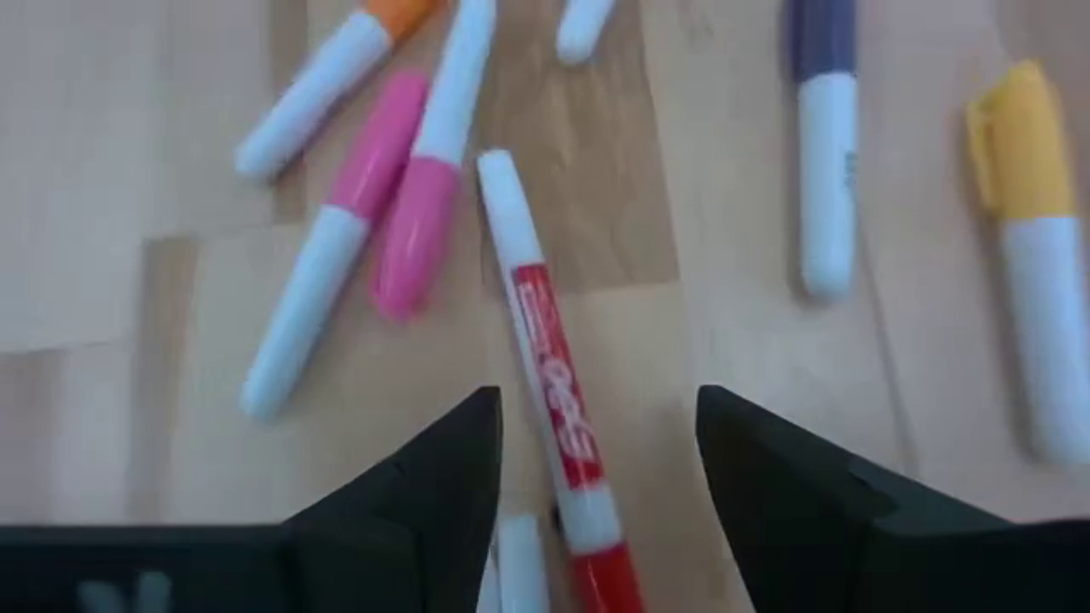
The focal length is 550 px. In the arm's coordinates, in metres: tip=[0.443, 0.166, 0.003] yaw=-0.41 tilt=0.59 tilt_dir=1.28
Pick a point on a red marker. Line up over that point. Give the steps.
Red marker: at (557, 409)
Going straight down, the gripper lands at: (599, 408)
Error right in the picture ≈ -0.009 m
Error up in the picture ≈ -0.001 m
Picture right, in the arm's axes = (cos(yaw), sin(yaw)) = (cos(-0.41), sin(-0.41)) = (0.917, -0.399)
Picture up, in the arm's axes = (-sin(yaw), cos(yaw)) = (0.399, 0.917)
Move = error right * picture right + error up * picture up = -0.009 * (0.917, -0.399) + (-0.001) * (0.399, 0.917) = (-0.009, 0.003) m
New position = tip + move = (0.443, 0.166) + (-0.009, 0.003) = (0.434, 0.169) m
Length of the move = sqrt((-0.009)^2 + 0.003^2) = 0.009 m
Already lined up (within 0.02 m)? 0.009 < 0.02, so yes
